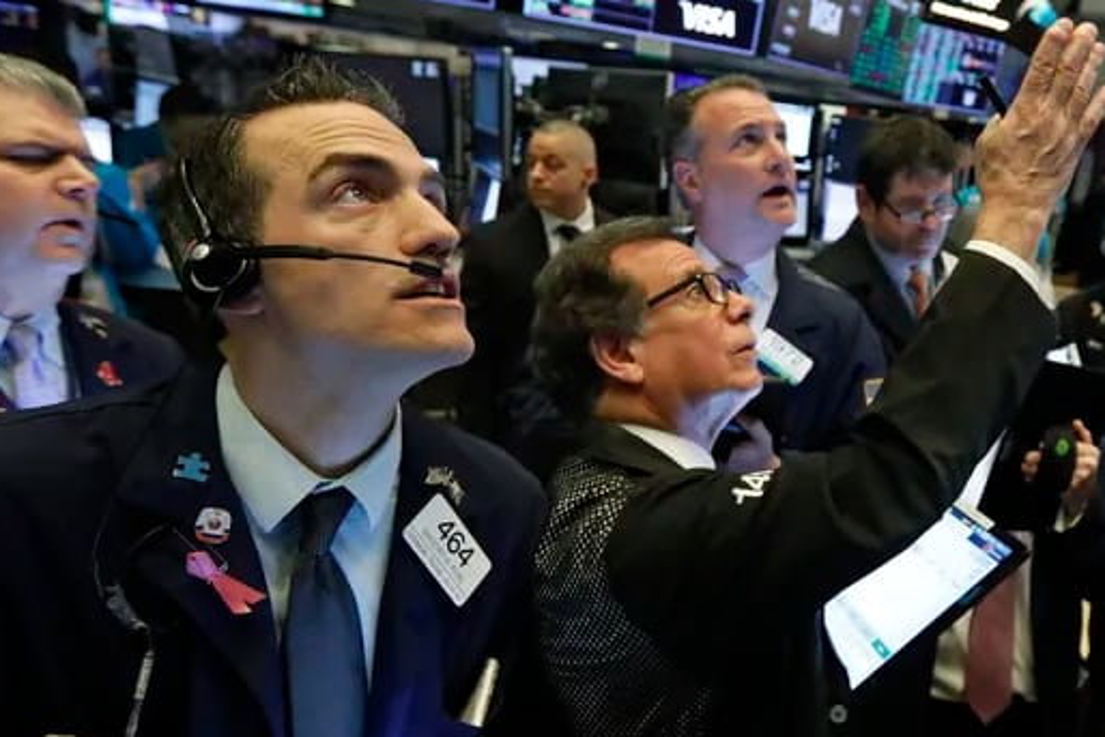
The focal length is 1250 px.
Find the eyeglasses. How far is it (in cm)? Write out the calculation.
Location: (699, 288)
Opposite edges: (646, 301), (738, 284)
Size in the image = √((738 - 646)² + (301 - 284)²) = 94 px
Physical size ≈ 10.1 cm
Depth = focal length · physical size / size in the image = 1250 · 10.1 / 94 = 134.3 cm
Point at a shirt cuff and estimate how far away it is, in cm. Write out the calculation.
Location: (1015, 267)
Opposite edges: (972, 239), (1052, 295)
Size in the image = √((1052 - 972)² + (295 - 239)²) = 98 px
Physical size ≈ 7.8 cm
Depth = focal length · physical size / size in the image = 1250 · 7.8 / 98 = 99.5 cm
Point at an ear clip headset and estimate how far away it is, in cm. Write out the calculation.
Location: (244, 258)
Opposite edges: (185, 252), (446, 273)
Size in the image = √((446 - 185)² + (273 - 252)²) = 262 px
Physical size ≈ 20.8 cm
Depth = focal length · physical size / size in the image = 1250 · 20.8 / 262 = 99.2 cm
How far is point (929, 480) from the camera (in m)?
0.979
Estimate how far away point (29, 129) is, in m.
1.337
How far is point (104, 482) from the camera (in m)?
0.942
